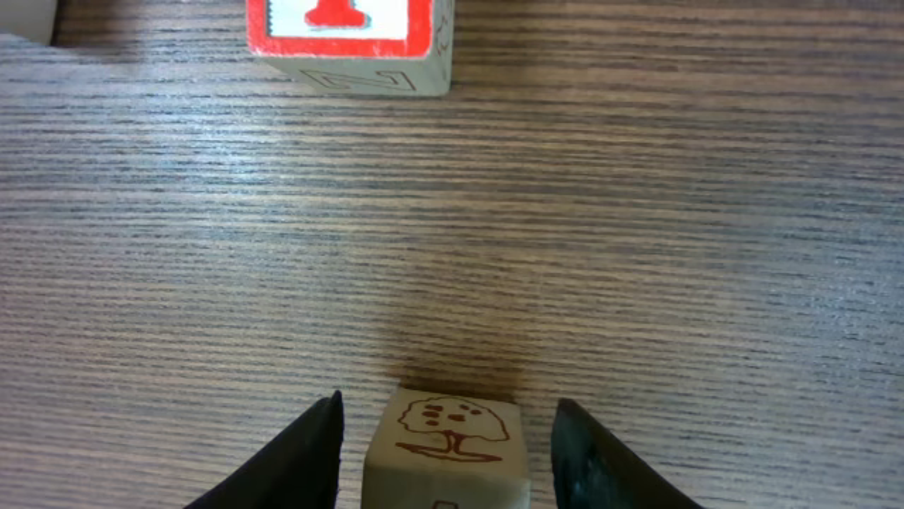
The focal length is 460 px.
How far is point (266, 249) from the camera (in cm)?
11.0
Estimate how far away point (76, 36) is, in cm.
10.7
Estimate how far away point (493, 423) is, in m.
0.10
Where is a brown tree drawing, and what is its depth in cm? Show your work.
Position in the image: (456, 417)
Opposite edges: (398, 422), (509, 436)
Apparent span = √((509 − 398)² + (436 − 422)²) = 112 px
Physical span ≈ 2.3 cm
Distance from the camera = focal length × physical span / apparent span = 460 × 2.3 / 112 = 9.4 cm
